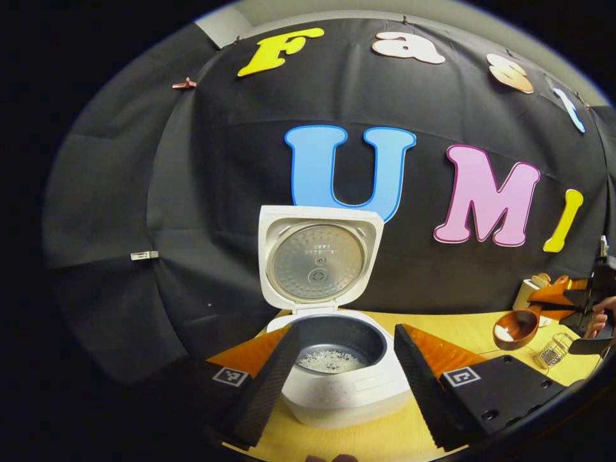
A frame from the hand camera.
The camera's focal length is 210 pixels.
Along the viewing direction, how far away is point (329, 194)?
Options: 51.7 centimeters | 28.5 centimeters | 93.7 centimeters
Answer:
51.7 centimeters
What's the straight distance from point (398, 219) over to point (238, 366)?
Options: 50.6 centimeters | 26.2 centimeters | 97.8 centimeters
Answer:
50.6 centimeters
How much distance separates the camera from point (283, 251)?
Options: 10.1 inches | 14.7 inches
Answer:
14.7 inches
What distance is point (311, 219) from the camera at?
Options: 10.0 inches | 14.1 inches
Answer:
14.1 inches
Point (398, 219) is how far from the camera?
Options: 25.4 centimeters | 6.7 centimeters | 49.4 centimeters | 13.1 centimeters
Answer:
49.4 centimeters
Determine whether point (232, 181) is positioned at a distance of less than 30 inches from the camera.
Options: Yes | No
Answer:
Yes
